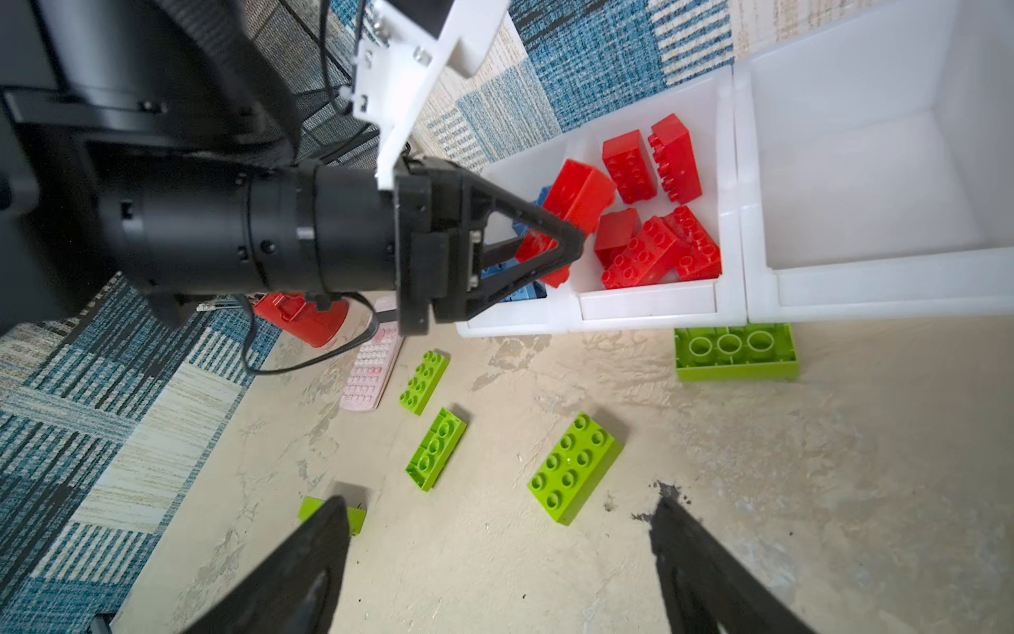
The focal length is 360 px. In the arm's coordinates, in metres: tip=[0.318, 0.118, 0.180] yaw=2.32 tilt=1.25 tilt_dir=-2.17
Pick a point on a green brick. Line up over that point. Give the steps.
Green brick: pixel (582, 456)
Going straight down, the gripper lands at: (660, 582)
Gap right in the image ≈ -0.026 m
Gap up in the image ≈ 0.065 m
Image right, in the arm's axes = (cos(yaw), sin(yaw)) = (cos(2.32), sin(2.32)) = (-0.681, 0.732)
Image up, in the arm's axes = (-sin(yaw), cos(yaw)) = (-0.732, -0.681)
Move = gap right · image right + gap up · image up = -0.026 · (-0.681, 0.732) + 0.065 · (-0.732, -0.681) = (-0.030, -0.063) m
Goal = tip + move = (0.318, 0.118) + (-0.030, -0.063) = (0.288, 0.055) m
Distance to move = √((-0.030)² + (-0.063)²) = 0.070 m
Lined up before the move (within 0.02 m)? 0.070 ≥ 0.02, so no
